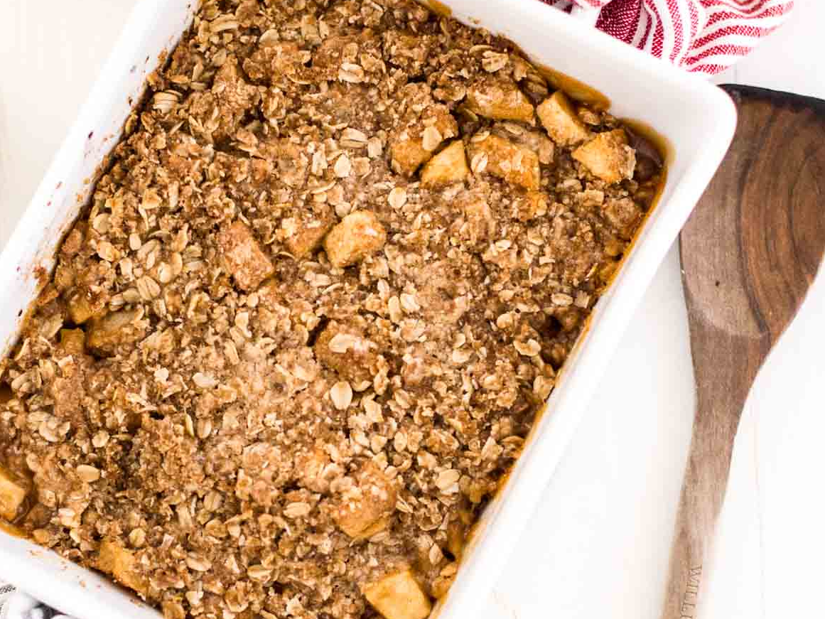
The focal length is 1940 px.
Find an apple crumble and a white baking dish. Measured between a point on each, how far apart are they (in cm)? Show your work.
Apple crumble: pixel (309, 315), depth ≈ 79.2 cm
White baking dish: pixel (73, 175), depth ≈ 79.6 cm
Difference across the image ≈ 11.3 cm
Depth difference = 79.6 − 79.2 = 0.4 cm
Straight-line distance = √(difference across the image² + depth difference²) = √(11.3² + 0.4²) = 11.3 cm
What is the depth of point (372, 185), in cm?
79.9
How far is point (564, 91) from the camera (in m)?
0.806
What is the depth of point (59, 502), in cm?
80.1
